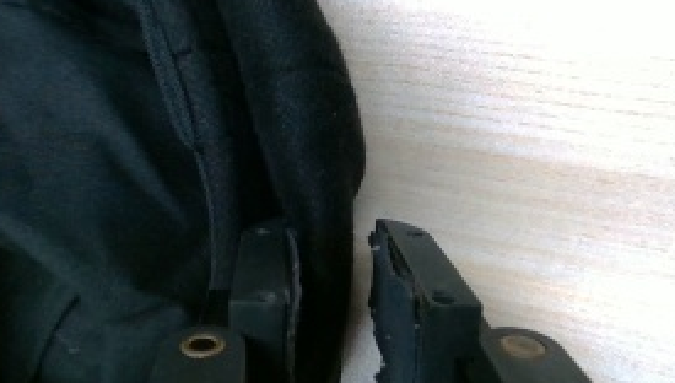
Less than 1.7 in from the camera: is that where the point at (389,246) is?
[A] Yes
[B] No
[B] No
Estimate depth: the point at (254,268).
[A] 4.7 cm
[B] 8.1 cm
[B] 8.1 cm
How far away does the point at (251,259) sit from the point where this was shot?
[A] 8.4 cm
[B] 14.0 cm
[A] 8.4 cm
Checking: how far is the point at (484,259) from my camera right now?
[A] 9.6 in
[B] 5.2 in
[B] 5.2 in
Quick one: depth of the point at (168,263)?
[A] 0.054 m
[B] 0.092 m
[B] 0.092 m
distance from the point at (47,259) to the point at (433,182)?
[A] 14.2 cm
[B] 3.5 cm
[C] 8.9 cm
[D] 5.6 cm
[C] 8.9 cm
